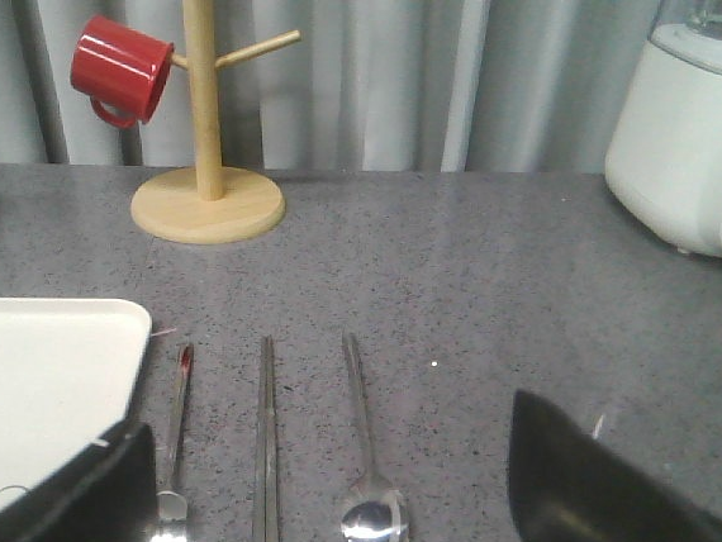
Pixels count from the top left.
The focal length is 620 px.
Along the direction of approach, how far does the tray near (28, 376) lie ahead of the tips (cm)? The tray near (28, 376): 26.7 centimetres.
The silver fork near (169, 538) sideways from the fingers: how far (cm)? Something like 8.3 centimetres to the left.
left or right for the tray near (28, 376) Should be left.
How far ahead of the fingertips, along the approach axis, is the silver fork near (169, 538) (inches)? 6.1 inches more.
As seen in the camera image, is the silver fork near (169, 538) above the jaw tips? No.
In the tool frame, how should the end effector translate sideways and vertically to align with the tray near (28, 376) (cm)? Move the gripper 19.9 centimetres to the left and 12.8 centimetres down.
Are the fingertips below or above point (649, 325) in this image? The fingertips appear below point (649, 325) in the image.
